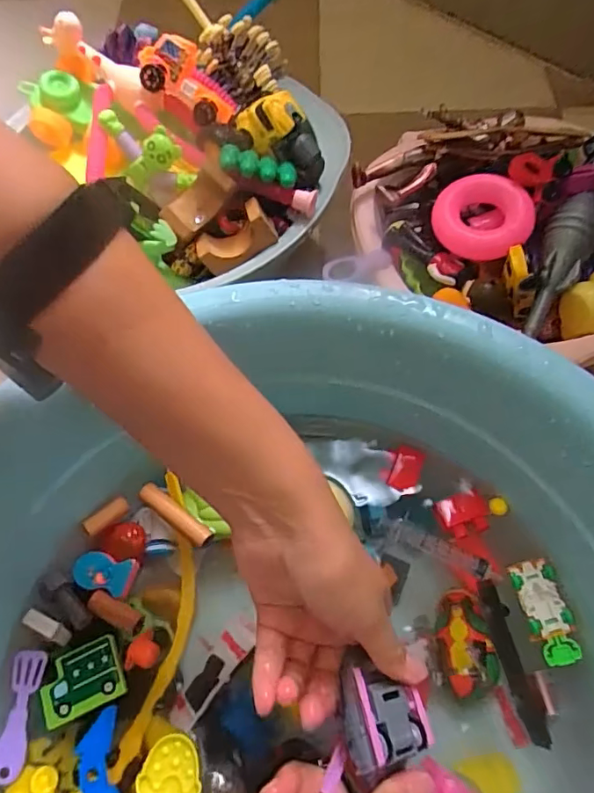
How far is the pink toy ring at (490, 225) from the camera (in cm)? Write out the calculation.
Edge pixels: (430, 217), (535, 217)
Real size ≈ 8.3 cm
Size in the image = 535 − 430 = 105 px
Focal length ≈ 510 px
Depth = focal length × real size / size in the image = 510 × 8.3 / 105 = 40.3 cm
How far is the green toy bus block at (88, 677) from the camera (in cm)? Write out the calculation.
Edge pixels: (39, 702), (120, 661)
Real size ≈ 5.4 cm
Size in the image = √((120 − 39)² + (702 − 661)²) = 91 px
Depth = focal length × real size / size in the image = 510 × 5.4 / 91 = 30.3 cm
